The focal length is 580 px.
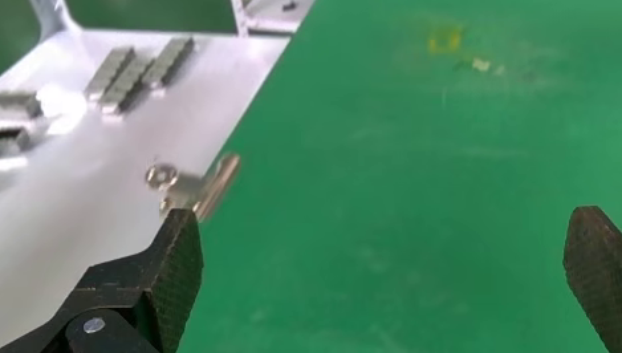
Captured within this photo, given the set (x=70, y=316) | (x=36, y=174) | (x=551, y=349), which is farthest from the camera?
(x=36, y=174)

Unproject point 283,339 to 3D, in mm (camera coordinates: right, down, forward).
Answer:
(-17, 100, 355)

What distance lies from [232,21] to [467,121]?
222.1cm

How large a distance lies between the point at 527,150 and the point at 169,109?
494 millimetres

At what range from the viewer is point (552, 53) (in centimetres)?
55.2

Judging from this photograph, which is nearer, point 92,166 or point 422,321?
point 422,321

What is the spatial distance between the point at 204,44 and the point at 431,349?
2.244 ft

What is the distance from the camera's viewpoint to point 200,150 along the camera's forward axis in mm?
712

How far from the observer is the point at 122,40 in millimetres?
945

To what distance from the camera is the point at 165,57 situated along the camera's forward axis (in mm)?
859

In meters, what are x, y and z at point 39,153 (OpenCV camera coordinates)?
(-0.339, -0.029, 0.740)

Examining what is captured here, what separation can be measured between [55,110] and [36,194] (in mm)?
176

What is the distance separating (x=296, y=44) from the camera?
0.618 m

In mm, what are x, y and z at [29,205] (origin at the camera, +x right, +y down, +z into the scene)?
(-318, 33, 670)

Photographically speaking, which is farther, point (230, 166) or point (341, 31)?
point (341, 31)

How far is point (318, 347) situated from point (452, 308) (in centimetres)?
8.7

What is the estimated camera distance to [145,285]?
12.2 centimetres

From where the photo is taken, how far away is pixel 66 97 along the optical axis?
0.834 metres

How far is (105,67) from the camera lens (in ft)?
2.797

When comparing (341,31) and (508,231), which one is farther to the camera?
(341,31)

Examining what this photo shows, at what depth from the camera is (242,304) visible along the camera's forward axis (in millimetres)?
377

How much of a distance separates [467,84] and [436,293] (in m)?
0.237

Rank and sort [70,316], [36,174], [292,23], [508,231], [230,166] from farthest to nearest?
1. [292,23]
2. [36,174]
3. [230,166]
4. [508,231]
5. [70,316]
